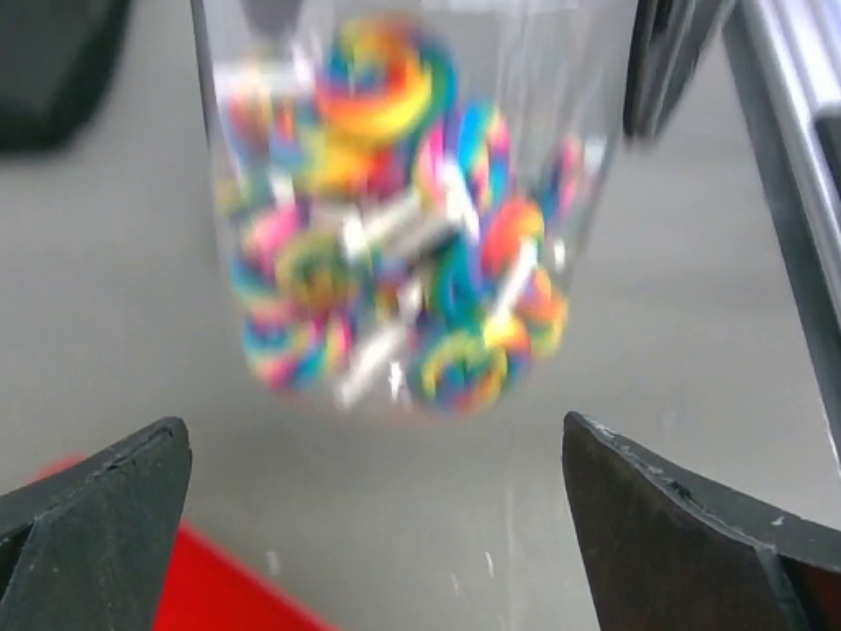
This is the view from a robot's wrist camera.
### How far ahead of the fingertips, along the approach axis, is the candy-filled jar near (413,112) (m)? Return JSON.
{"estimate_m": 0.012}

